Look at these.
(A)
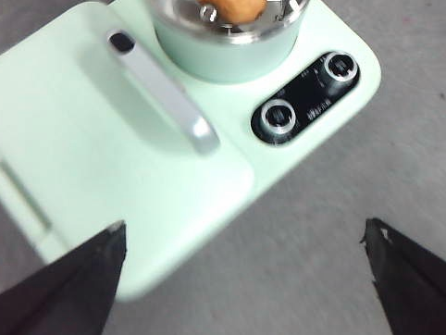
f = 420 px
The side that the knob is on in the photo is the right.
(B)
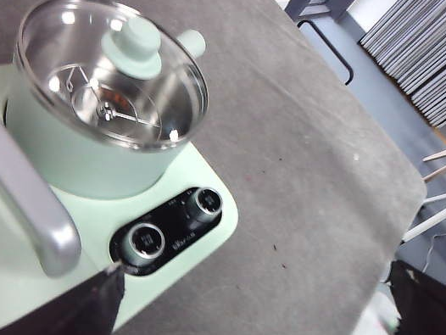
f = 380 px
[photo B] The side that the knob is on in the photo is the left.
